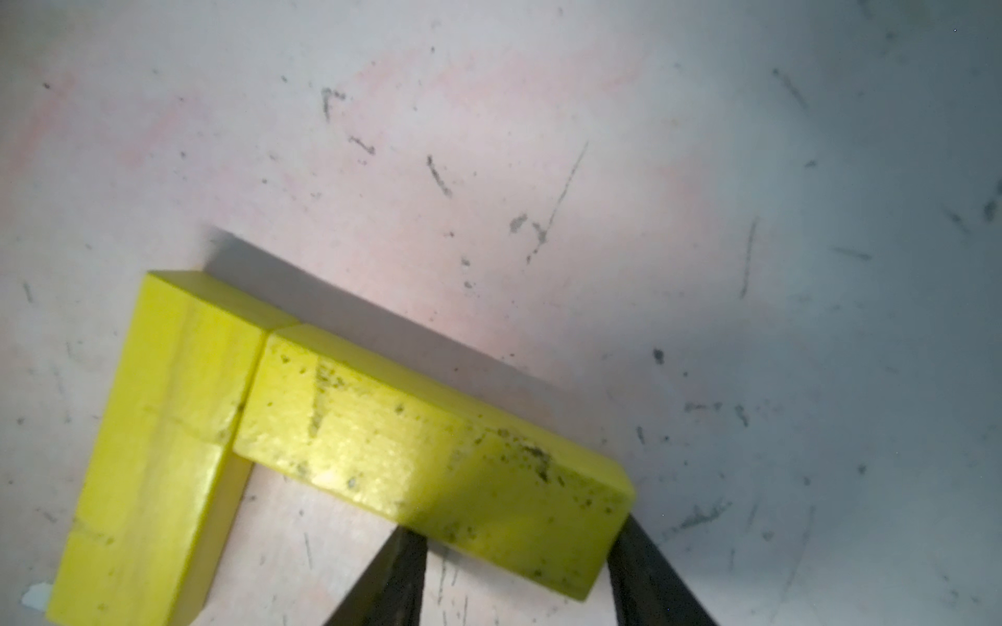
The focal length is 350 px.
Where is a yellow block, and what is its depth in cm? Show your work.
Location: (434, 460)
Edges: (253, 380), (612, 541)
Size in pixels = sqrt((612 - 253)**2 + (541 - 380)**2) = 393 px
Actual size ~ 9.1 cm
Depth = focal length * actual size / size in pixels = 350 * 9.1 / 393 = 8.1 cm
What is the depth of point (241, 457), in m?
0.090
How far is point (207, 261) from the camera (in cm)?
9.3
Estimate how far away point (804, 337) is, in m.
0.092
